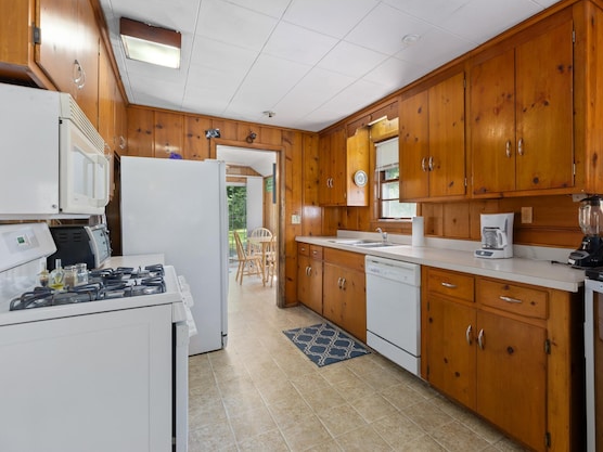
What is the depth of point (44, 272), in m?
1.382
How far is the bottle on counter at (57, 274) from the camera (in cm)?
136.2
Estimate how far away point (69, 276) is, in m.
1.386
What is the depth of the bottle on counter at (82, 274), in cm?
145.7
